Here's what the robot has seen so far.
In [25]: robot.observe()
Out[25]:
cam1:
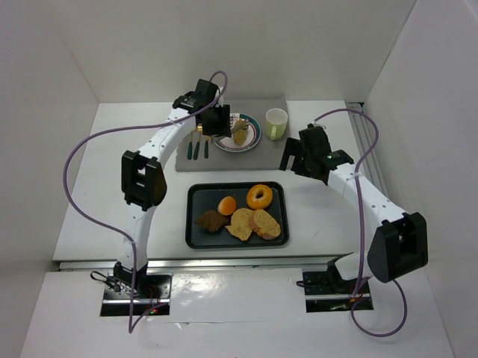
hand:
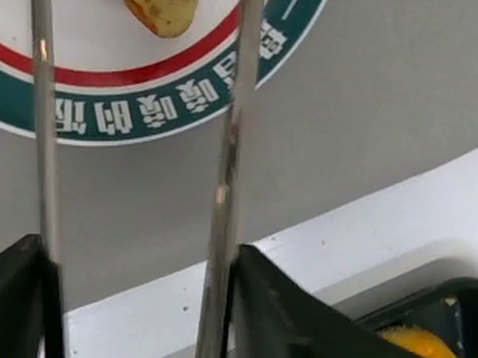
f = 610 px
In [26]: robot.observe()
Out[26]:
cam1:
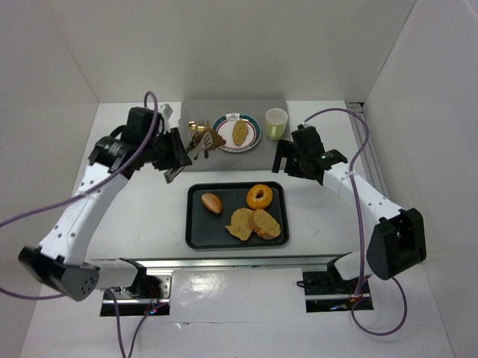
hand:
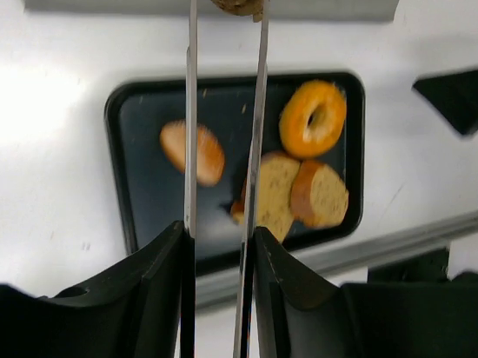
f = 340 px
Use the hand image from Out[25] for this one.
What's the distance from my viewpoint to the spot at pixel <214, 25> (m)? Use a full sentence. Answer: Along the camera's viewing axis, the spot at pixel <214, 25> is 0.25 m out.
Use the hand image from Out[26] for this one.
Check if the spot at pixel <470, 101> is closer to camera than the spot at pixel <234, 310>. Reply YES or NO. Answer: YES
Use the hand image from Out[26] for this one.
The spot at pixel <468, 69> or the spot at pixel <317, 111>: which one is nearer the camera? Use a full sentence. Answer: Of the spot at pixel <468, 69> and the spot at pixel <317, 111>, the shallower in depth is the spot at pixel <468, 69>.
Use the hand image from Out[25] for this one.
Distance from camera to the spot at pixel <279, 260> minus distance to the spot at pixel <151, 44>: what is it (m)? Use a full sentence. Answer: The difference in camera distance, the spot at pixel <279, 260> minus the spot at pixel <151, 44>, is 0.07 m.
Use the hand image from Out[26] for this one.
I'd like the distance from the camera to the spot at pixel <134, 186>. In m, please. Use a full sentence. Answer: The estimated depth of the spot at pixel <134, 186> from the camera is 0.39 m.
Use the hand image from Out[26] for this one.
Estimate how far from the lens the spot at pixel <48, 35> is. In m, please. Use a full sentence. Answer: Relative to the camera, the spot at pixel <48, 35> sits at a depth of 0.33 m.
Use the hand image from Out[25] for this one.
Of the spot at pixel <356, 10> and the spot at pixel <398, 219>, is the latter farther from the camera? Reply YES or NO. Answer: YES
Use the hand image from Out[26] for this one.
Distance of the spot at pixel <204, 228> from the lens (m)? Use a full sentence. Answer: The spot at pixel <204, 228> sits 0.44 m from the camera.
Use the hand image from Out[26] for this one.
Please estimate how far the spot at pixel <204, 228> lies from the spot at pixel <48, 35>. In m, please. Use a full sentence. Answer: The real-world distance between the spot at pixel <204, 228> and the spot at pixel <48, 35> is approximately 0.27 m.
